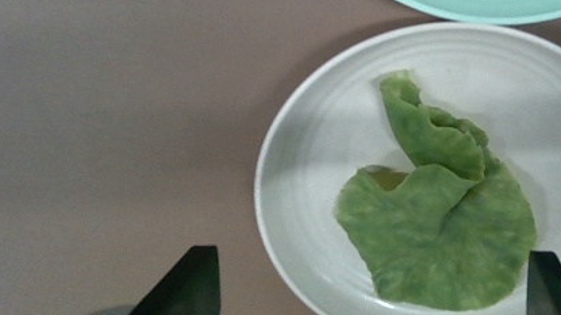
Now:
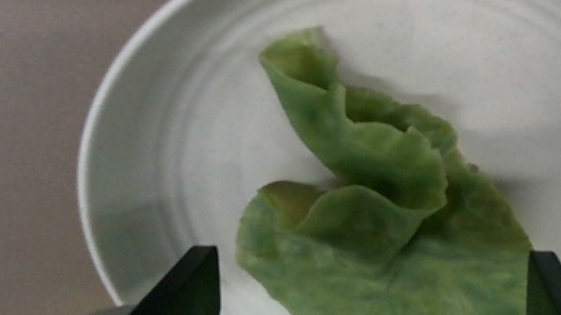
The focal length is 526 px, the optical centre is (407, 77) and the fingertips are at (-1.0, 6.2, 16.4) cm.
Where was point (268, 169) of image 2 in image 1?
[365, 156]
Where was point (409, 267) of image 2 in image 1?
[450, 225]
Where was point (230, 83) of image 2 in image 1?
[351, 100]
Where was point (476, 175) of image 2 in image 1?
[499, 164]
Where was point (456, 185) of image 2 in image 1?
[487, 170]
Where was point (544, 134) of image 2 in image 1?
[540, 141]
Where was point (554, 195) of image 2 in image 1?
[545, 179]
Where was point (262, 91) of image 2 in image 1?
[370, 106]
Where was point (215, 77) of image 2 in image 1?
[342, 96]
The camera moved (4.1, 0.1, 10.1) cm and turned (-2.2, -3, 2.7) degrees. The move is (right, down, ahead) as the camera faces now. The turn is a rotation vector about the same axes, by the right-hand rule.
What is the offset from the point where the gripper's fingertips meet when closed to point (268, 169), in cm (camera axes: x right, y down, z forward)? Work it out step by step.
In image 1: (365, 156)
Lens distortion: small
With the camera's turn undone = (365, 156) rotated by (2.2, 3, -2.7) degrees = (396, 137)
Parallax in x = 396 - 268 = 128 px
Pixels from centre = 396 - 407 = -11 px
Depth = (focal length × move right - pixels from centre × move ahead) / parallax = (526 × 4.1 - (-11) × 10.1) / 128 = (2156.6 - (-111.1)) / 128 = 2267.7 / 128 = 17.7 cm
Right of the camera = (x - centre x) × depth / focal length = (268 - 407) × 17.7 / 526 = -4.7 cm
Down from the camera = (y - centre y) × depth / focal length = (169 - 77) × 17.7 / 526 = 3.1 cm
From the fingertips = (right, down, depth) - fingertips = (-4.7, 3.1, 17.7) - (-1.0, 6.2, 16.4) = (-3.7, -3.1, 1.3) cm
Would the fingertips close on that exact spot? no
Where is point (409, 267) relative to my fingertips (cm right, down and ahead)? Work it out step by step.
In image 1: (450, 225)
Lens distortion: small
With the camera's turn undone = (450, 225) rotated by (2.2, 3, -2.7) degrees = (484, 201)
Parallax in x = 484 - 409 = 75 px
Pixels from centre = 484 - 407 = 77 px
Depth = (focal length × move right - pixels from centre × move ahead) / parallax = (526 × 4.1 - 77 × 10.1) / 75 = (2156.6 - 777.7) / 75 = 1378.9 / 75 = 18.4 cm
Right of the camera = (x - centre x) × depth / focal length = (409 - 407) × 18.4 / 526 = 0.1 cm
Down from the camera = (y - centre y) × depth / focal length = (267 - 77) × 18.4 / 526 = 6.6 cm
From the fingertips = (right, down, depth) - fingertips = (0.1, 6.6, 18.4) - (-1.0, 6.2, 16.4) = (1.1, 0.4, 2.0) cm
Would the fingertips close on that exact spot? no
